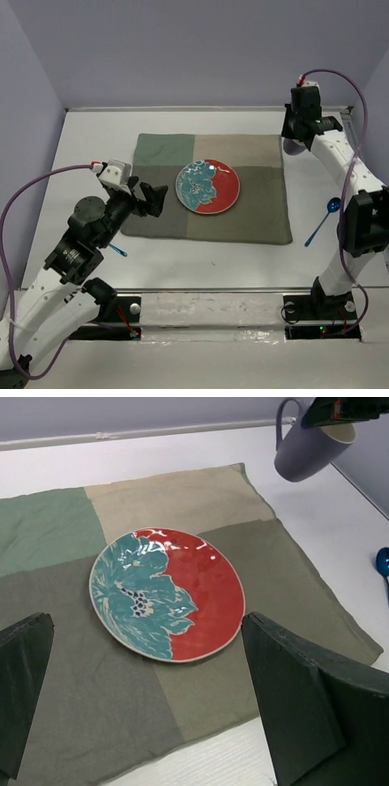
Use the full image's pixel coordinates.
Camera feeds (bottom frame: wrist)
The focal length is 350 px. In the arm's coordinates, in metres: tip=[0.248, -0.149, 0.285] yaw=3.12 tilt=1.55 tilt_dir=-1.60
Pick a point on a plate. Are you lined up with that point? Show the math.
Plate: pixel (167, 594)
Spot straight below the gripper: (106, 749)
Gap right in the picture: about 0.068 m
Gap up in the picture: about 0.201 m
Picture right, in the arm's axes = (cos(yaw), sin(yaw)) = (cos(3.12), sin(3.12)) = (-1.000, 0.022)
Picture up, in the arm's axes = (-sin(yaw), cos(yaw)) = (-0.022, -1.000)
Move = gap right * picture right + gap up * picture up = 0.068 * (-1.000, 0.022) + 0.201 * (-0.022, -1.000) = (-0.072, -0.200) m
Target = tip + move = (0.248, -0.149) + (-0.072, -0.200) = (0.176, -0.349) m
Distance to move = sqrt((-0.072)^2 + (-0.200)^2) = 0.213 m
Lined up (within 0.02 m)? 0.213 >= 0.02, so no
